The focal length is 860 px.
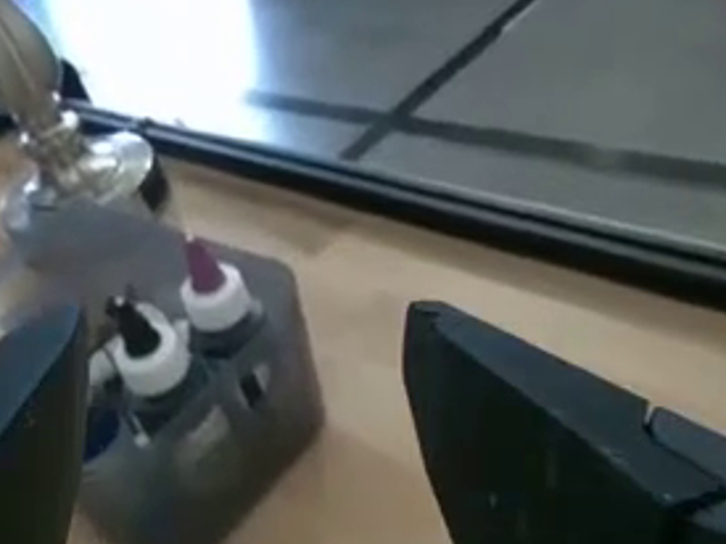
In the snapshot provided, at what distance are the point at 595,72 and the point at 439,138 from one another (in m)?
0.420

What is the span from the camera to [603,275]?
45.7cm

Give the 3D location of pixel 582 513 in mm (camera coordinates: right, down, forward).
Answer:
(18, 20, 80)

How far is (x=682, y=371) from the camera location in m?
0.406

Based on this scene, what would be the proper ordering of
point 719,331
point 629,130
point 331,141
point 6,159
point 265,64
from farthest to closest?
1. point 265,64
2. point 331,141
3. point 629,130
4. point 6,159
5. point 719,331

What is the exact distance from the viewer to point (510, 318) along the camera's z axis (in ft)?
1.483

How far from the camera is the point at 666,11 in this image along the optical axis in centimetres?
243.6

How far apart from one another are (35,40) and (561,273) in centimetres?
35.8

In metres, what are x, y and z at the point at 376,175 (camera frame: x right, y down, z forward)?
(0.006, -0.061, 0.553)

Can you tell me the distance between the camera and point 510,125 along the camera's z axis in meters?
2.196

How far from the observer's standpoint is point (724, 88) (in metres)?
2.094

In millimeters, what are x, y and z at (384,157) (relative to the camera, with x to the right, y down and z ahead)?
(46, -295, 2237)

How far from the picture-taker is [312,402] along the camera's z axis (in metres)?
0.412

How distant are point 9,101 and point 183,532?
13.29 inches

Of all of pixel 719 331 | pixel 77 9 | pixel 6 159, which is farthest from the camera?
pixel 77 9

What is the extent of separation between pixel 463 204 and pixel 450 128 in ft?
5.855

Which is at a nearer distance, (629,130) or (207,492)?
(207,492)

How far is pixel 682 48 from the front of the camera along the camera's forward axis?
7.425 ft

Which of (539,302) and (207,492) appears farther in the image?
(539,302)

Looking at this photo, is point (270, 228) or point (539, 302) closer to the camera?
point (539, 302)

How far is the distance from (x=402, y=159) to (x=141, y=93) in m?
1.166

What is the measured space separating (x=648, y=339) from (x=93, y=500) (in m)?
0.255

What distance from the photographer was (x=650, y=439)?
7.9cm
